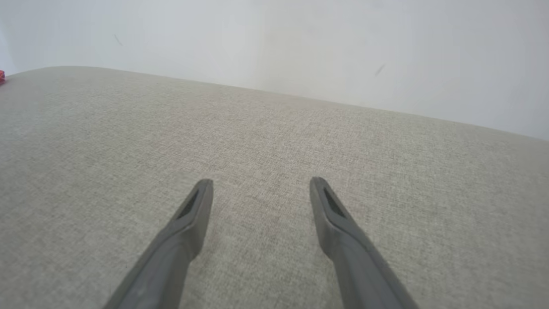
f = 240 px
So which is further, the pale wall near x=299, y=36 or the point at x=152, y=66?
The point at x=152, y=66
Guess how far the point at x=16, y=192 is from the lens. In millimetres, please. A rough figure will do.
Approx. 121 mm
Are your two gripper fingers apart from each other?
Yes, there is an open gap between my two fingers.
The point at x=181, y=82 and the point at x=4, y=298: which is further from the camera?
The point at x=181, y=82
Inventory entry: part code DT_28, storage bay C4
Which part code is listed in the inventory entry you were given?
The part code listed is DT_28.
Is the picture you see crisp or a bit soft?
A bit soft and grainy.
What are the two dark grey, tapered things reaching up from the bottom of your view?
They are the two fingers of my gripper.
